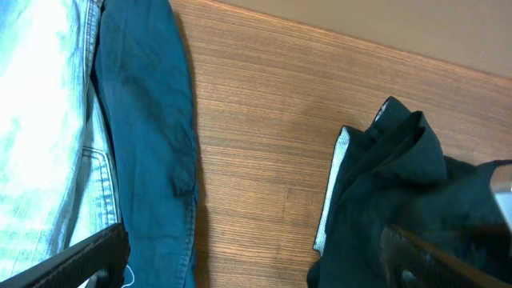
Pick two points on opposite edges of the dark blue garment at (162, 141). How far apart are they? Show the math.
Real size ≈ 9.7 cm
Edges: (114, 150), (195, 135)
Size in pixels = √((195 − 114)² + (150 − 135)²) = 82 px
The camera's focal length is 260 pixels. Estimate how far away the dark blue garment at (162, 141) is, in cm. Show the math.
Depth = focal length × real size ÷ size in pixels = 260 × 9.7 ÷ 82 = 30.8 cm
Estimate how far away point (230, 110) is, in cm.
38.0
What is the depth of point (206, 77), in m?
0.39
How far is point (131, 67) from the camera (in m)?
0.32
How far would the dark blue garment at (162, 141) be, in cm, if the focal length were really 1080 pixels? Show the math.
Depth = focal length × real size ÷ size in pixels = 1080 × 9.7 ÷ 82 = 127.8 cm
